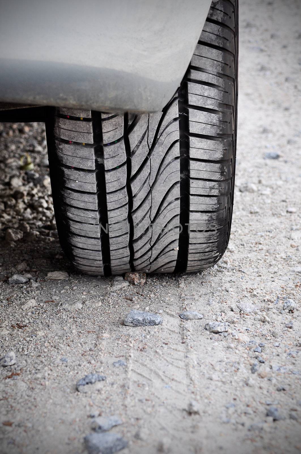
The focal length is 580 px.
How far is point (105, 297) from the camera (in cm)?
73.2
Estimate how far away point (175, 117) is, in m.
0.647
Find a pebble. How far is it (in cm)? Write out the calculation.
Position in the image: (142, 319)
Edge pixels: (125, 319), (162, 319)
Apparent span = 162 − 125 = 37 px
Physical span ≈ 4.4 cm
Distance = focal length × physical span ÷ apparent span = 580 × 4.4 ÷ 37 = 69.0 cm
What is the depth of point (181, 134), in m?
0.656
